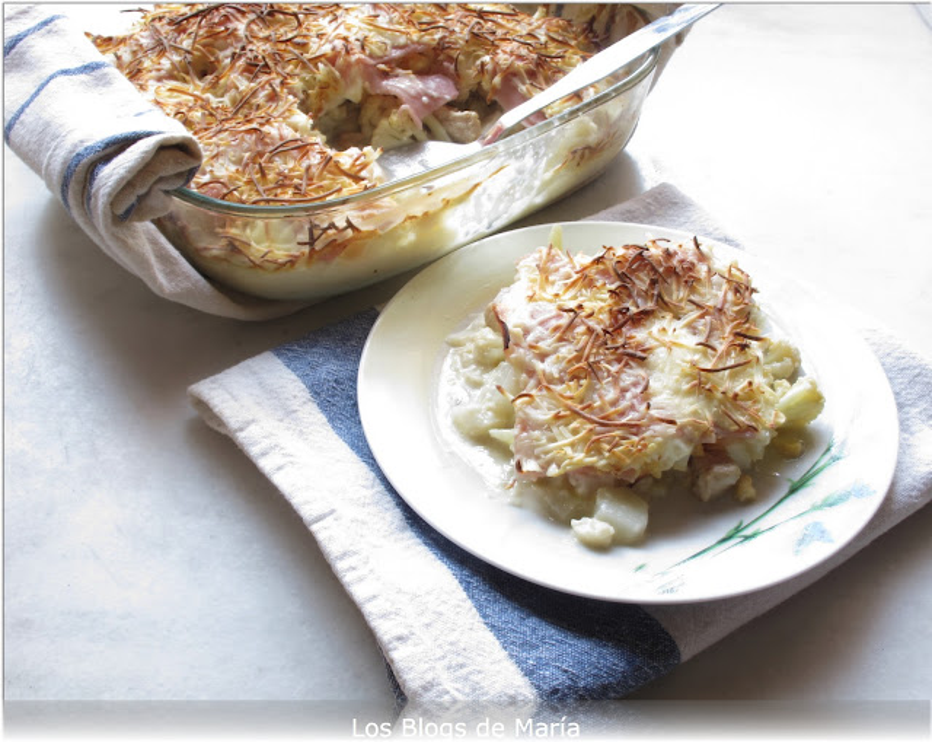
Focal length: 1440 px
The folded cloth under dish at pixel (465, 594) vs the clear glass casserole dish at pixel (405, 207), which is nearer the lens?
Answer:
The folded cloth under dish.
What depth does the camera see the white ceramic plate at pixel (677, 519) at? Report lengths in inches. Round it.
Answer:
About 26 inches.
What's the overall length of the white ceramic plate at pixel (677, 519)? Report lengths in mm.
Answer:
About 248 millimeters.
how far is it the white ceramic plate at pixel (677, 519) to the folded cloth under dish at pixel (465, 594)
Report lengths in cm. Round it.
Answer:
About 11 centimeters.
